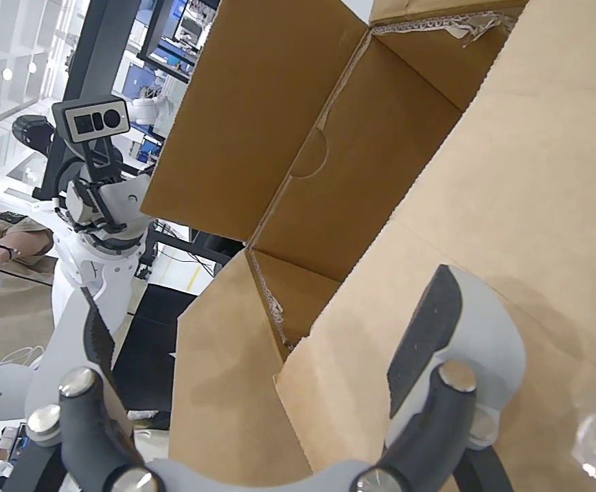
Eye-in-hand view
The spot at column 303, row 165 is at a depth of 13.3 inches.
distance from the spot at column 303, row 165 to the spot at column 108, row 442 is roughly 11.9 inches
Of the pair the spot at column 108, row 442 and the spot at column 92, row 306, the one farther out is the spot at column 92, row 306.
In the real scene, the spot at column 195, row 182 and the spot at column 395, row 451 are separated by 11.7 inches, point to point.
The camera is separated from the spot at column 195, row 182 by 12.5 inches.
